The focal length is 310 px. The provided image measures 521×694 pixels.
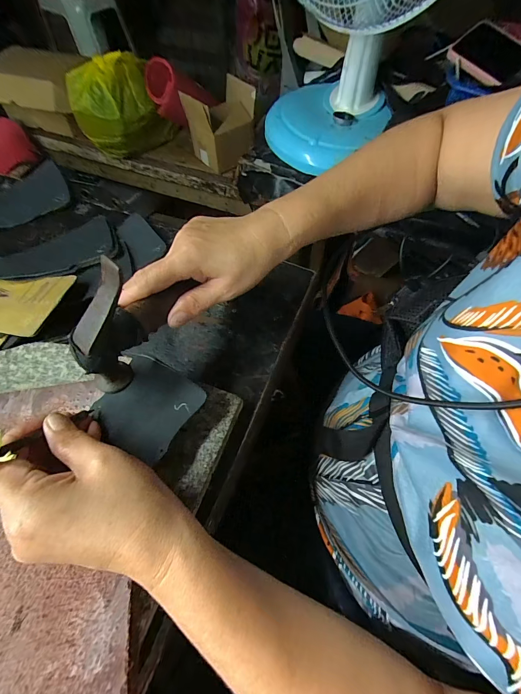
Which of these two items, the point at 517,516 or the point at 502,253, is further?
the point at 502,253

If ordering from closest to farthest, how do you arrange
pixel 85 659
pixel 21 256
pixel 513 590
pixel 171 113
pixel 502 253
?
1. pixel 513 590
2. pixel 85 659
3. pixel 502 253
4. pixel 21 256
5. pixel 171 113

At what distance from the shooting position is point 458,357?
0.221 meters

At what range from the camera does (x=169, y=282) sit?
23.7 cm

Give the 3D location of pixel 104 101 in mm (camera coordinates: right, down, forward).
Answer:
(-408, -643, 803)

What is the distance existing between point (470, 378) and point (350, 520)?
0.192 m

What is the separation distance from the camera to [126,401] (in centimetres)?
25.7

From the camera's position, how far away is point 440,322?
239 millimetres

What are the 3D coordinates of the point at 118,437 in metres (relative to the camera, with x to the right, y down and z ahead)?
(-0.113, 0.072, 0.245)

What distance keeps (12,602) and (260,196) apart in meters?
0.688

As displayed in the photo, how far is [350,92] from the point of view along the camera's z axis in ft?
1.932

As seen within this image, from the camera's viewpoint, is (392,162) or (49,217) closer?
(392,162)

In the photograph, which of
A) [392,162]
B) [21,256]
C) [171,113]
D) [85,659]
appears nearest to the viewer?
[85,659]

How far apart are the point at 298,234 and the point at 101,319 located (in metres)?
0.165

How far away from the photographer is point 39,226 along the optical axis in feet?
1.385

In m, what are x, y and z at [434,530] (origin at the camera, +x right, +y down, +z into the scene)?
(0.108, 0.113, 0.189)

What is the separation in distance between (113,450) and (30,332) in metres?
0.200

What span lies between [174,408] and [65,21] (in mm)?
2270

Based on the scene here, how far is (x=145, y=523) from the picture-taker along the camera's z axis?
0.171m

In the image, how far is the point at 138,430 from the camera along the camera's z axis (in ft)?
0.810

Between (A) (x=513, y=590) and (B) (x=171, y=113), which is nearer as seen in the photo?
(A) (x=513, y=590)

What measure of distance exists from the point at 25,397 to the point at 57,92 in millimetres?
1056

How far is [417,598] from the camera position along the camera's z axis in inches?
10.52
